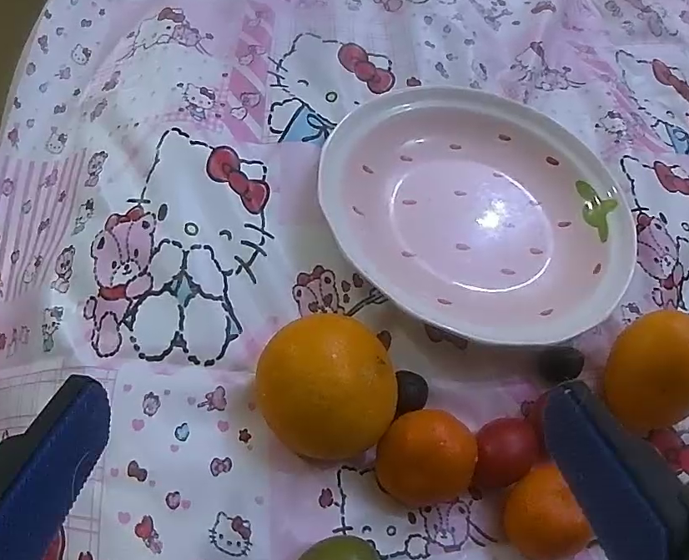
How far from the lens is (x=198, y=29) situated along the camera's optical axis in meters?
0.347

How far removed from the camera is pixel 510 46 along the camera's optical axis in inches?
16.14

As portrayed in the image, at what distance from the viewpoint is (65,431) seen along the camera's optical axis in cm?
8.5

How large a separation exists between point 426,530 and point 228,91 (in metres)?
0.288

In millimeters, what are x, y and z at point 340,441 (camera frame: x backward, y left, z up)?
(-193, 1, -63)

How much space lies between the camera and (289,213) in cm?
28.1

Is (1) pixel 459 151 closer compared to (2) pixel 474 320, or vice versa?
(2) pixel 474 320

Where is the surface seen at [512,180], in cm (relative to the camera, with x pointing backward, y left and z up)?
(-33.0, -11.4, 6.5)

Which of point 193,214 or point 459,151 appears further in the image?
point 459,151

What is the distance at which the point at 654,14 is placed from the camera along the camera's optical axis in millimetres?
434

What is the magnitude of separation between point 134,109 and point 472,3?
1.091 feet

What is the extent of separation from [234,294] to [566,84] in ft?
1.087

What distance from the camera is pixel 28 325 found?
0.797ft

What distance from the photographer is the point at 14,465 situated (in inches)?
2.75

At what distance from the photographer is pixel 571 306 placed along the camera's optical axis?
0.859 feet

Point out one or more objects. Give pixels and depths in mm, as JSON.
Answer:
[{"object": "cherry tomatoes", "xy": [506, 451], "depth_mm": 211}, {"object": "large orange", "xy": [327, 386], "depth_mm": 191}, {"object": "dark plums", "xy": [410, 390], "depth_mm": 234}, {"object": "printed cloth", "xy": [173, 101], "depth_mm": 291}, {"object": "plate", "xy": [477, 234], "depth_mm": 302}]

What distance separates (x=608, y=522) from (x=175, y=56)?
352 mm

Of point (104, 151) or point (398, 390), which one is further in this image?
point (104, 151)
